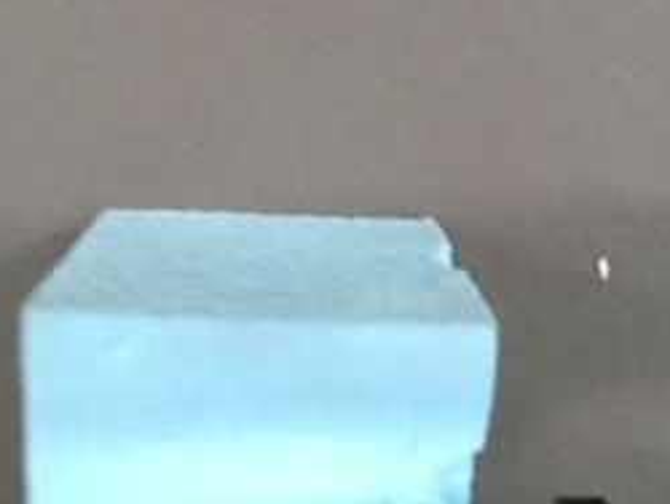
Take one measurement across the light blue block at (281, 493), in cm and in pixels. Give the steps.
Actual size ≈ 5.5 cm
Opposite edges: (29, 487), (468, 498)
Apparent size = √((468 - 29)² + (498 - 487)²) = 439 px
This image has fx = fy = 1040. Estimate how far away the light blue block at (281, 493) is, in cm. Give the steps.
Depth = focal length × actual size / apparent size = 1040 × 5.5 / 439 = 13.0 cm
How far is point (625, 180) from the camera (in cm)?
18.3
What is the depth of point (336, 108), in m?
0.18
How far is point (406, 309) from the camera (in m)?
0.13
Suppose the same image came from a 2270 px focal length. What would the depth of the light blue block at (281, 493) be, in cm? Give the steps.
Depth = focal length × actual size / apparent size = 2270 × 5.5 / 439 = 28.4 cm
